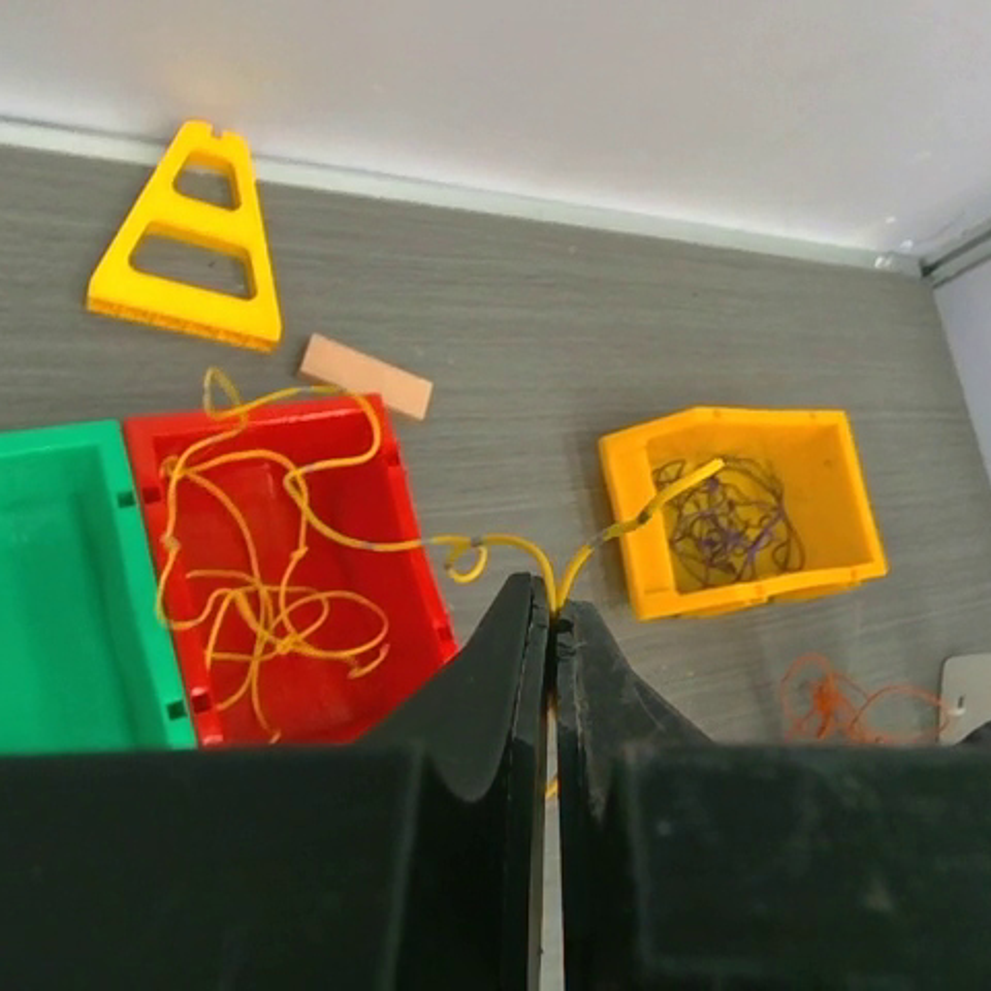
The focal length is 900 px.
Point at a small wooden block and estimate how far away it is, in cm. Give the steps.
Location: (335, 366)
Edges: (304, 353), (427, 400)
Span in the image = sqrt((427 - 304)^2 + (400 - 353)^2) = 132 px
Actual span ≈ 7.4 cm
Depth = focal length * actual span / span in the image = 900 * 7.4 / 132 = 50.5 cm
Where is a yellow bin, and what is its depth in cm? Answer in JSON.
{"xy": [785, 444], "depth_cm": 63.2}
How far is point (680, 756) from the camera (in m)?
0.034
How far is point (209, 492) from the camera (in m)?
0.451
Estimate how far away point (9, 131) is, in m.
0.458
